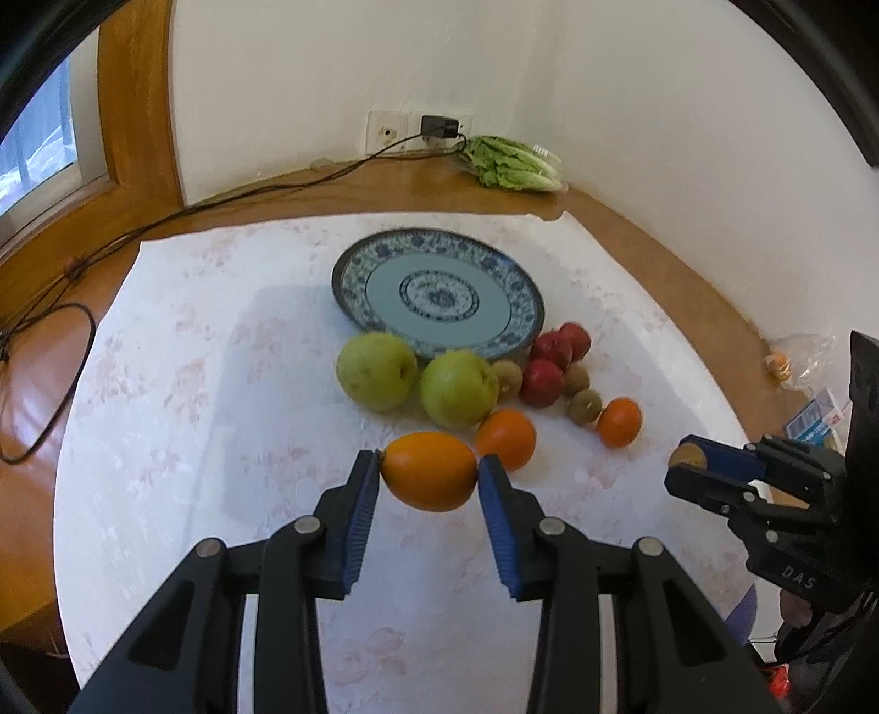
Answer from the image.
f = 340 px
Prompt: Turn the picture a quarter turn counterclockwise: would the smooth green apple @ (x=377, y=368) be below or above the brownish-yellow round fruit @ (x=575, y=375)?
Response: below

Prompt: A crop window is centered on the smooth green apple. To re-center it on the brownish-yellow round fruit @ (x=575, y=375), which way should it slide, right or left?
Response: right

